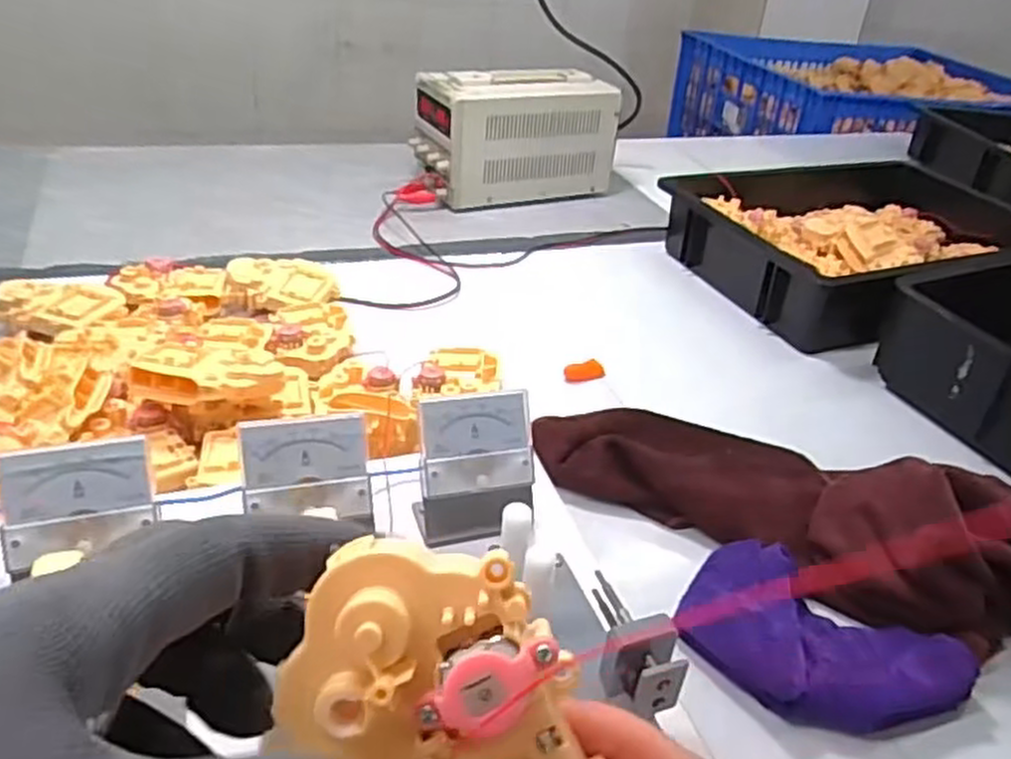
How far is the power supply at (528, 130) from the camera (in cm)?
106.9
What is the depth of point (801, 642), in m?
0.462
